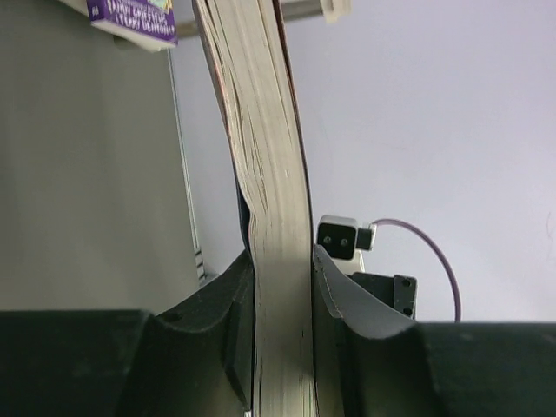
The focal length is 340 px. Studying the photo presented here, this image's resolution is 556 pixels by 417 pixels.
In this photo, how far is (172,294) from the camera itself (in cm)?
67.2

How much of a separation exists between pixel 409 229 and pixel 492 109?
28.4 centimetres

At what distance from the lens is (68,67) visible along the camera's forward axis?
44.8cm

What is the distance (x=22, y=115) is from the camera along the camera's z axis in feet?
1.263

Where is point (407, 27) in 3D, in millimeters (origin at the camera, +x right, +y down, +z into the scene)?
(241, -352, 651)

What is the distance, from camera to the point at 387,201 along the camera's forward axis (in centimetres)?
73.5

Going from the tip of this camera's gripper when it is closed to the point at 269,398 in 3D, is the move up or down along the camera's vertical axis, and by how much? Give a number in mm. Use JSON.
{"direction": "down", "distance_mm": 47}

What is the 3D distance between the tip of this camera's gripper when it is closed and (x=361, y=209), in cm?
62.7

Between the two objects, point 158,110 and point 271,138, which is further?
point 158,110

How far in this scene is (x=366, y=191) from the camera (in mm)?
740

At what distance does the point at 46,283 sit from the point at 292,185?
42.5 centimetres

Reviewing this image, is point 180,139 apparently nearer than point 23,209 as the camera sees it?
No

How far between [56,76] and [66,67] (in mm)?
26

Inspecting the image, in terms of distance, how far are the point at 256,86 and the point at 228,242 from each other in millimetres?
759

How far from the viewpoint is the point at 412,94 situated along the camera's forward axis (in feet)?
2.217

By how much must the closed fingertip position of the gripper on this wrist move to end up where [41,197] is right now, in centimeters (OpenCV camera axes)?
(-29.2, -3.3, 25.5)

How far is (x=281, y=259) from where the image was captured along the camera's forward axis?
11.4 cm

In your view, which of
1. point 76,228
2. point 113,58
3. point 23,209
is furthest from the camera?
point 113,58

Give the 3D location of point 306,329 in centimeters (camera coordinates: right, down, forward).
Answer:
(0.8, 4.2, 11.9)

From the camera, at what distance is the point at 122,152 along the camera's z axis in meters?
0.547

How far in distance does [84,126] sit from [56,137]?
5.0 centimetres

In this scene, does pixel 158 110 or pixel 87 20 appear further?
pixel 158 110

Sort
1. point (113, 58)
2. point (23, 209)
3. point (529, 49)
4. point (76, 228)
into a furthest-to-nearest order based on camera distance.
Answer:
1. point (529, 49)
2. point (113, 58)
3. point (76, 228)
4. point (23, 209)

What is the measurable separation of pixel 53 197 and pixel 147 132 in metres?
0.231

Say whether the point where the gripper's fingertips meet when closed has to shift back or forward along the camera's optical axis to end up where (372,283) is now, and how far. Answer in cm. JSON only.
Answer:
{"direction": "forward", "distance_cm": 18.0}

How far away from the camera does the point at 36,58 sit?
40.4 cm

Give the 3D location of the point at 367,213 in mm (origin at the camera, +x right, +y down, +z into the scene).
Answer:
(188, 9, 750)
